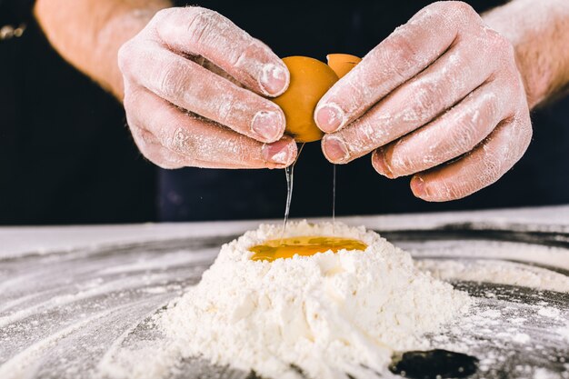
Physically, the egg yolk seen at [302, 247] is about 6 centimetres in length.
Measured from the camera, the egg yolk seen at [302, 247] is 42 centimetres away.
